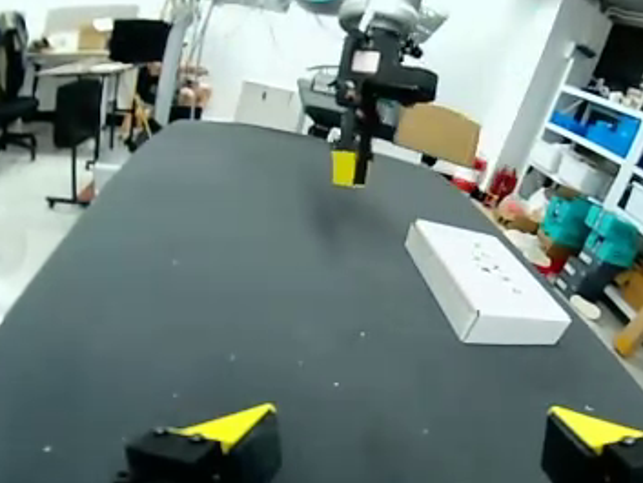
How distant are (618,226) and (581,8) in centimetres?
242.1

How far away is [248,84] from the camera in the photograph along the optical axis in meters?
2.77

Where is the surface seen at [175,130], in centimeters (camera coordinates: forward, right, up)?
(76.8, -32.6, 23.9)

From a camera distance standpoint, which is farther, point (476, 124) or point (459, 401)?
point (476, 124)

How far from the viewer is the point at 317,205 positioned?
0.59m

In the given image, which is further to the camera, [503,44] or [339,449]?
[503,44]

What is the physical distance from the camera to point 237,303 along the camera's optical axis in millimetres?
344

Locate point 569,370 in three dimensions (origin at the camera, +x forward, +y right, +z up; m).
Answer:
(0.348, 0.276, -0.148)

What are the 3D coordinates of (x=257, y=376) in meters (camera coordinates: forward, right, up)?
(0.275, -0.052, -0.100)

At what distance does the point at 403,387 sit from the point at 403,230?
1.072 ft

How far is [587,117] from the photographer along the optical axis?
283.7cm

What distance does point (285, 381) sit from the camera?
27.6cm

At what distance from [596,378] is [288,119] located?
9.291ft

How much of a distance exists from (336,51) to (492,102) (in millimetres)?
1700

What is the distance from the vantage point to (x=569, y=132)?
2810mm

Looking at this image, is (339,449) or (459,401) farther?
(459,401)

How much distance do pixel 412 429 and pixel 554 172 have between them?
11.144ft

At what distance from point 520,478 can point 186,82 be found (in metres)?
2.31

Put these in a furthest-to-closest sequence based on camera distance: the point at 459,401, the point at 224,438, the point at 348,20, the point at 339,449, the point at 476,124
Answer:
the point at 476,124 > the point at 348,20 > the point at 459,401 > the point at 339,449 > the point at 224,438

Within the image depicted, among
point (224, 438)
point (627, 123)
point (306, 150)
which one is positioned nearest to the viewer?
point (224, 438)

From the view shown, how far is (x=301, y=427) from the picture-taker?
0.24 meters

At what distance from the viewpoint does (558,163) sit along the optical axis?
287.5cm

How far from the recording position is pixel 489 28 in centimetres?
302.8
